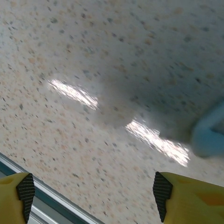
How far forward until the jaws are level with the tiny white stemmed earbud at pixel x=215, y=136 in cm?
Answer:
approximately 1.6 centimetres
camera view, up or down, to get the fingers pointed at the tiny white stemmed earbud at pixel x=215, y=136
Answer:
up
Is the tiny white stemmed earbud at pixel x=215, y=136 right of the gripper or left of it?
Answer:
right
